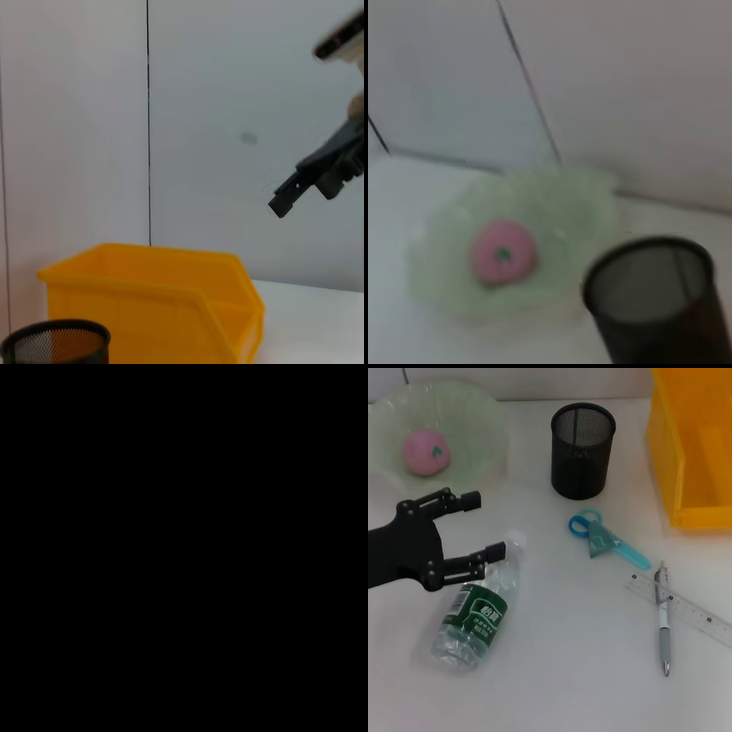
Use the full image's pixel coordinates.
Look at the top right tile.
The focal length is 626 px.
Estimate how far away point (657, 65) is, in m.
0.513
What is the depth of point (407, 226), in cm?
81.9
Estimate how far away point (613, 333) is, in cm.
39.0
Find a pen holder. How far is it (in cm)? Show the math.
Position in the image: (662, 327)
Edge pixels: (605, 344), (724, 316)
Size in the image = √((724 − 605)² + (344 − 316)²) = 122 px
True size ≈ 7.6 cm
Distance from the camera = focal length × true size / size in the image = 626 × 7.6 / 122 = 39.0 cm
